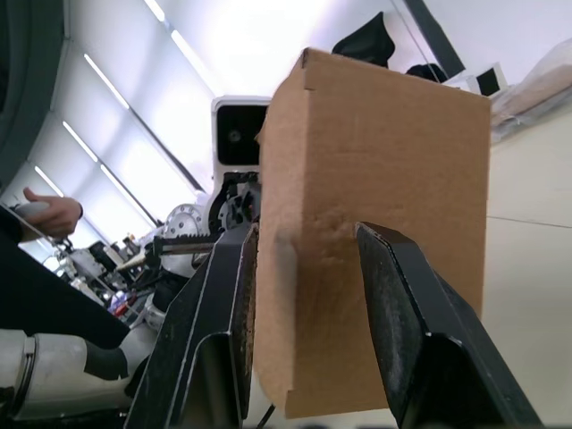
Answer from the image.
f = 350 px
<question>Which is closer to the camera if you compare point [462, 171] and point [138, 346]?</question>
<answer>It looks like point [462, 171] is nearer.</answer>
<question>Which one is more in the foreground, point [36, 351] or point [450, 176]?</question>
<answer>Point [450, 176] sits closer.</answer>
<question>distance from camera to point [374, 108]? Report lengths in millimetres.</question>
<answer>That's 104 millimetres.</answer>
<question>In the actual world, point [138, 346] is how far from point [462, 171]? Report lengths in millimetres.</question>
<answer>Roughly 344 millimetres in a straight line.</answer>
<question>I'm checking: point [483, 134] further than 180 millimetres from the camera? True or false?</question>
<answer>false</answer>
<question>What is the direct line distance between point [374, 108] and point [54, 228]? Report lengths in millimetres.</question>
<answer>Best guess: 816 millimetres.</answer>
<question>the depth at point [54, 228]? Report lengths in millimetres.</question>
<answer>Its depth is about 736 millimetres.</answer>
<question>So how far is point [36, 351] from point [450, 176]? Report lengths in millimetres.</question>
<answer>352 millimetres</answer>
